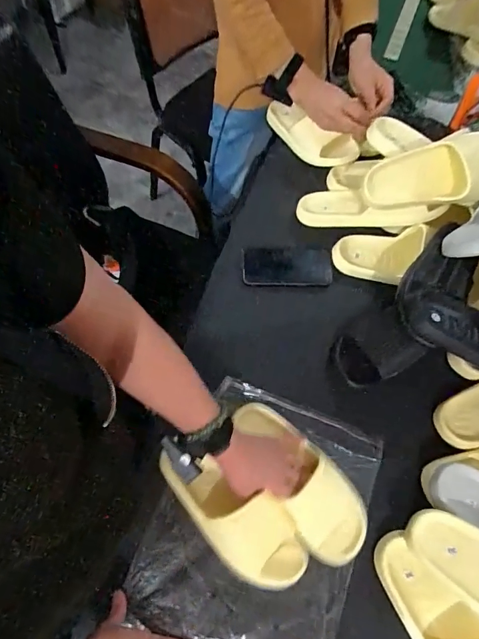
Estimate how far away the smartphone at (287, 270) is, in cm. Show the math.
Edges: (242, 267), (332, 267)
True span across the view ≈ 17.2 cm
Span in pixels = 332 - 242 = 90 px
Focal length ≈ 390 px
Distance = focal length * true span / span in pixels = 390 * 17.2 / 90 = 74.5 cm
